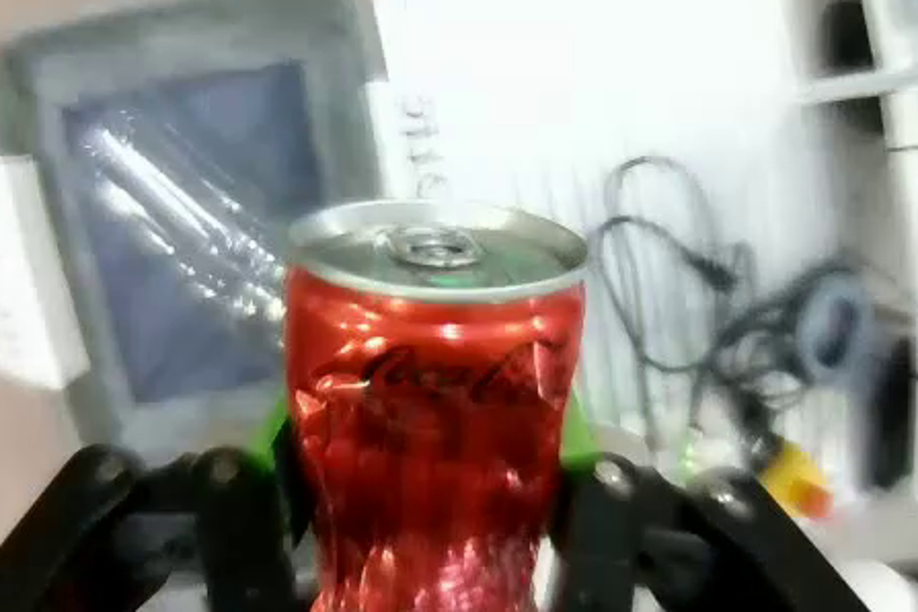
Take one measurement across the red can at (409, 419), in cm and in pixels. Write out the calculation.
Actual span ~ 4.2 cm
Opposite edges: (294, 419), (561, 419)
Apparent span = 561 - 294 = 267 px
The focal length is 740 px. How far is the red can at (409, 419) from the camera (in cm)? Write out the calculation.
Depth = focal length * actual span / apparent span = 740 * 4.2 / 267 = 11.6 cm
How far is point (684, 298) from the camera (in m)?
0.704
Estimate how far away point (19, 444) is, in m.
0.474
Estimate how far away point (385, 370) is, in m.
0.108
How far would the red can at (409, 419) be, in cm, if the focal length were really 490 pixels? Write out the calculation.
Depth = focal length * actual span / apparent span = 490 * 4.2 / 267 = 7.7 cm
